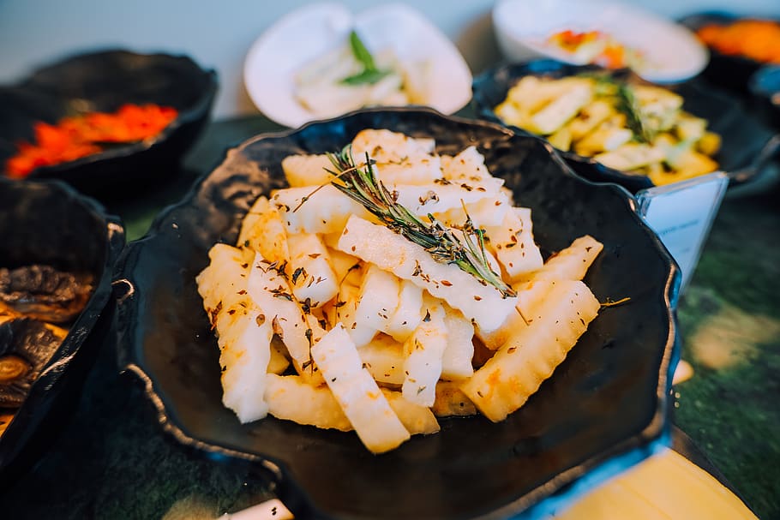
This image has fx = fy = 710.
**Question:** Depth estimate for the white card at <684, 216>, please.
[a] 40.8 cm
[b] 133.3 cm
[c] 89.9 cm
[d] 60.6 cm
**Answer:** a

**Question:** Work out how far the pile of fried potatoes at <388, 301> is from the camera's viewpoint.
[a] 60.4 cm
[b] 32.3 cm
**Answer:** b

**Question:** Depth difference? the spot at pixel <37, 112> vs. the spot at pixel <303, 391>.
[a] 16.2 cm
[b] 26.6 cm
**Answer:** b

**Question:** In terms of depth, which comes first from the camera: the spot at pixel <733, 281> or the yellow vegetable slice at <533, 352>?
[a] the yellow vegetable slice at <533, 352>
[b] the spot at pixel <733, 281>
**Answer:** a

